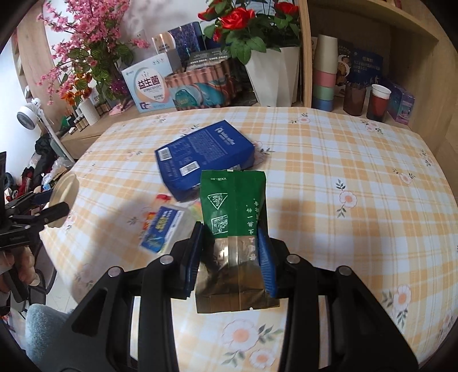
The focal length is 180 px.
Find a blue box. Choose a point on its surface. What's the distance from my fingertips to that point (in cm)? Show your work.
Where the fingertips would meet: pixel (230, 232), depth: about 12.9 cm
Blue box: pixel (218, 146), depth: about 28.5 cm
Forward = object depth - fingertip depth = 28.5 - 12.9 = 15.6 cm
Right of the fingertips: about -1.9 cm
Down from the fingertips: about -9.7 cm
Straight-line distance = sqrt(forward^2 + right^2 + down^2) = sqrt(15.6^2 + (-1.9)^2 + (-9.7)^2) = 18.5 cm
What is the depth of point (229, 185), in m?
0.138
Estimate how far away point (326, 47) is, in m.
0.290
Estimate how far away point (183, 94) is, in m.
0.509
